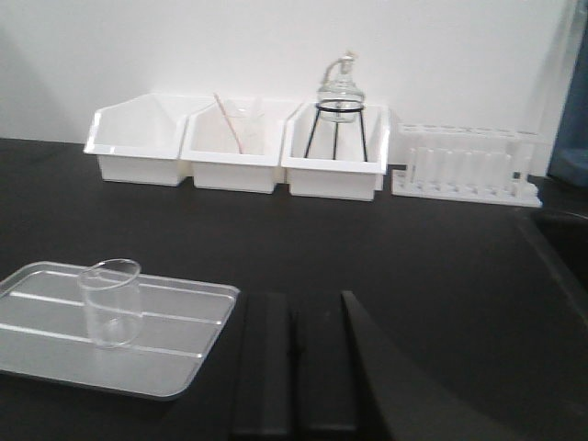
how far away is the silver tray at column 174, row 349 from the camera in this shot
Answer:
Roughly 371 millimetres.
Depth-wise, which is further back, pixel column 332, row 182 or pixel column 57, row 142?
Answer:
Pixel column 57, row 142.
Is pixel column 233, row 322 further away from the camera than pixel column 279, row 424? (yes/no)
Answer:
Yes.
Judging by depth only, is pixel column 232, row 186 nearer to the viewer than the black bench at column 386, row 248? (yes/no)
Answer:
No.
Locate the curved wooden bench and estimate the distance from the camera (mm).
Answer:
Curved wooden bench not visible.
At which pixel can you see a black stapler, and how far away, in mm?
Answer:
No black stapler visible.
